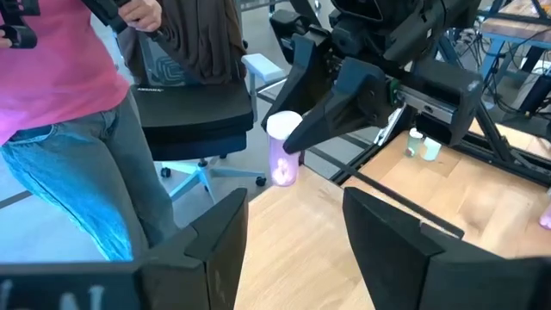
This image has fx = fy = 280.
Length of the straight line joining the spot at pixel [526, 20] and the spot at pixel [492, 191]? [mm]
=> 1596 millimeters.
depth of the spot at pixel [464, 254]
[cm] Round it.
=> 6 centimeters.
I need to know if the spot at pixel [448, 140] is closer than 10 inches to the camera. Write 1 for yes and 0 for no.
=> 1
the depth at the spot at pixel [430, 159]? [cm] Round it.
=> 61 centimeters.
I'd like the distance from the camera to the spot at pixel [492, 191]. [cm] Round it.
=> 54 centimeters.
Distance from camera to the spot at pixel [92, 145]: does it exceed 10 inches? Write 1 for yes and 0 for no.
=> 1
